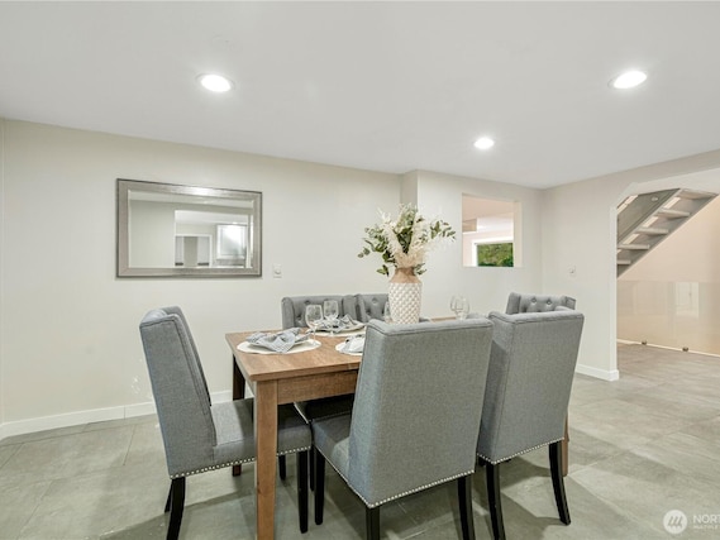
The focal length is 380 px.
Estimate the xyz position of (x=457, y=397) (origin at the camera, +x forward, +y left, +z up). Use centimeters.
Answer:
(139, -36, -47)

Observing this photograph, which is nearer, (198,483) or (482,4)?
(482,4)

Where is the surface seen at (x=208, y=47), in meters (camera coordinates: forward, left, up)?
(1.81, 0.71, 1.04)

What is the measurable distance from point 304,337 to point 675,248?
271 inches

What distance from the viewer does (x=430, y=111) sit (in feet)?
8.18

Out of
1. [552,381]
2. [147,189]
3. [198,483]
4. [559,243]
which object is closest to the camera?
[552,381]

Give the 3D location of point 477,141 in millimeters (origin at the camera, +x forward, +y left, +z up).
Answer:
(3037, -952, 1041)

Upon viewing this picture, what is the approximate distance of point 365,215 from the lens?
397 centimetres

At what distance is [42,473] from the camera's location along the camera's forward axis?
2.23 meters

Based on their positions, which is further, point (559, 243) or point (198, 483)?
point (559, 243)

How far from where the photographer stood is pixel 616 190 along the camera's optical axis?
3.88 m

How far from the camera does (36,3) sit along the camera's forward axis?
5.08 feet

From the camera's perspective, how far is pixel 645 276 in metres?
6.57

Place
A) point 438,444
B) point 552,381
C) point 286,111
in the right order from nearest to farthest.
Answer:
point 438,444 < point 552,381 < point 286,111

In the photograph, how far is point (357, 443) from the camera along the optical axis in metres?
1.37

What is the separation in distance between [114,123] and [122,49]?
109 cm

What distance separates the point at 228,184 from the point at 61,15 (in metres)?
1.78

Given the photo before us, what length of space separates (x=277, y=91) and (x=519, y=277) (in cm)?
359

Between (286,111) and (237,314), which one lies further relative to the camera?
(237,314)

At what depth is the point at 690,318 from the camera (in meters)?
5.53

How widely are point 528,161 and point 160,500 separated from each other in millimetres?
3764

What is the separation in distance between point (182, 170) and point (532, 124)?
274 cm

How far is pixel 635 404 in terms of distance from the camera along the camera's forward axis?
3209 mm
